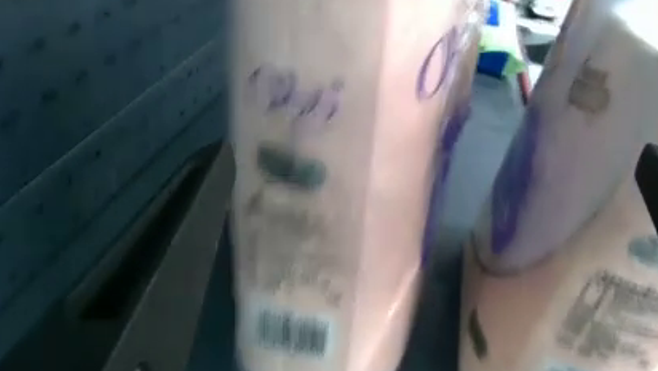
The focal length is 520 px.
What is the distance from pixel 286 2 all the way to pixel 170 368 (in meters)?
0.09

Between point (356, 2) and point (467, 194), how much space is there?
27.6cm

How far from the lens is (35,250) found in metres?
0.30

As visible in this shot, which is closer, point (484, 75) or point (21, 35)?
point (21, 35)

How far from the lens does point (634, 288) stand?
175 mm

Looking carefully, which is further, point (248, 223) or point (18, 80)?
point (18, 80)

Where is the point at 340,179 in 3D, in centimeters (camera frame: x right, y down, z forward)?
(0.5, -0.2, 17.2)

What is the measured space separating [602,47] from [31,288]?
292 millimetres

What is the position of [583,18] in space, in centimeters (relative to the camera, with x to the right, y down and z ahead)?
(8.6, -5.6, 16.8)

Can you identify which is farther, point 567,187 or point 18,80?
point 18,80

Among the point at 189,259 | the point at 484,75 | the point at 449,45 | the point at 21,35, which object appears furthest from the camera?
the point at 484,75

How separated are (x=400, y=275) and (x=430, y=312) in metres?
0.10

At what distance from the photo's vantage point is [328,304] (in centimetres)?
20.4

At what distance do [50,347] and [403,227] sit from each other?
13.3 centimetres

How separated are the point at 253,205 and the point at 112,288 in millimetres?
97

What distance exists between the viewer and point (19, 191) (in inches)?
11.13

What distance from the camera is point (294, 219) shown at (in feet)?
0.60

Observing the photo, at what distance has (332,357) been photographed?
0.721ft

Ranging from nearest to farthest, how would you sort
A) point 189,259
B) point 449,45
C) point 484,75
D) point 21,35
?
point 189,259 < point 449,45 < point 21,35 < point 484,75

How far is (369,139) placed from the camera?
0.541 feet

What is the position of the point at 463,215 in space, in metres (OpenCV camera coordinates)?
(0.097, 0.021, 0.370)

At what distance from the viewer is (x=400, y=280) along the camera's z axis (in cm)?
21.3

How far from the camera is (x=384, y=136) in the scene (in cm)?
16.5
